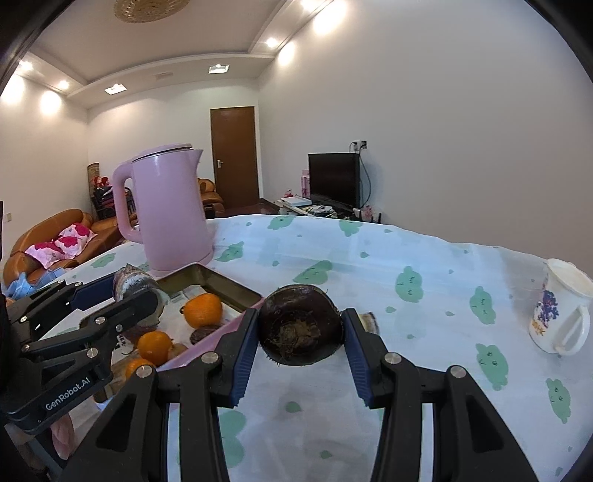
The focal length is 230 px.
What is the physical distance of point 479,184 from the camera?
0.89 metres

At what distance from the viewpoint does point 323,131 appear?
2084 millimetres

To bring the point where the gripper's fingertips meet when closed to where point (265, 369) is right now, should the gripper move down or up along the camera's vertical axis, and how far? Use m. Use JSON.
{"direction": "down", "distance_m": 0.071}

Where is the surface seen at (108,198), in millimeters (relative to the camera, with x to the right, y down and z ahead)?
(-3188, -949, 2715)

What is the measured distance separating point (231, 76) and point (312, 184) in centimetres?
323.4

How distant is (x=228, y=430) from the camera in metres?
0.13

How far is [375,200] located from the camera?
1680 millimetres

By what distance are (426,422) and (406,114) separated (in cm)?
162.8

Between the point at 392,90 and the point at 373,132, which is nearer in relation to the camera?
the point at 392,90

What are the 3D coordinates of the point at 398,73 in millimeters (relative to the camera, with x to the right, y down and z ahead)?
(683, -1264, 1085)

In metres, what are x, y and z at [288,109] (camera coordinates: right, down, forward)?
(-0.152, -1.985, 2.644)

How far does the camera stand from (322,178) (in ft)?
6.72

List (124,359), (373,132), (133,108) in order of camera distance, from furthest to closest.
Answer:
(133,108) → (373,132) → (124,359)

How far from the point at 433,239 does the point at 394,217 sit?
133.0 cm

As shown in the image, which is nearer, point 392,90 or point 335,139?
point 392,90

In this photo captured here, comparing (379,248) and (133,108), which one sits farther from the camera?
(133,108)

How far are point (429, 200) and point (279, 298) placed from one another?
143.5 centimetres

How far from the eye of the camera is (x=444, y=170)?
107.3cm

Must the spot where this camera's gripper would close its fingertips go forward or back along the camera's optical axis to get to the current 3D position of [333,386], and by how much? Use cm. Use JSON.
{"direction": "forward", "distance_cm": 4.5}

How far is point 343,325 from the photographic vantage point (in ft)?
0.36

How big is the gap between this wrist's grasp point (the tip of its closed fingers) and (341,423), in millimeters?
99

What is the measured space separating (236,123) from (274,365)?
14.981 ft

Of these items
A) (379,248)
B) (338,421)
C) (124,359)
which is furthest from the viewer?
(379,248)

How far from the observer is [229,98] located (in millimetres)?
3476

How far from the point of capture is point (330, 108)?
6.163 feet

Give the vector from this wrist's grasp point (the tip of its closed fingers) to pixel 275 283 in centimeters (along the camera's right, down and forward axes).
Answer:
(-3.7, 0.5, 20.7)

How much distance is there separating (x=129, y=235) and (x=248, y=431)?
41.7 centimetres
